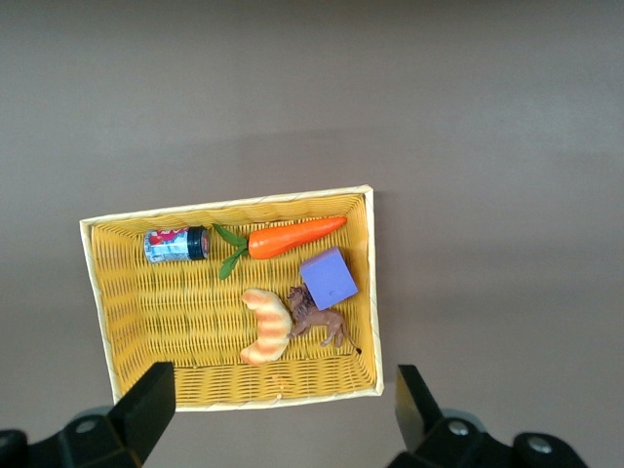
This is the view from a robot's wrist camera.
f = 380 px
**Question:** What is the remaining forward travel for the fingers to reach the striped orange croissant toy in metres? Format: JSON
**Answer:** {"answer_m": 0.370}

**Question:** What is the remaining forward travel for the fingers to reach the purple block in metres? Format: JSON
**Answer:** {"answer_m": 0.340}

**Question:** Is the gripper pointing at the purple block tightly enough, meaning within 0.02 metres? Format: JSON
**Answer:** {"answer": false}

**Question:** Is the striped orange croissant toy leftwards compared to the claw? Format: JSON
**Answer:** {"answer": true}

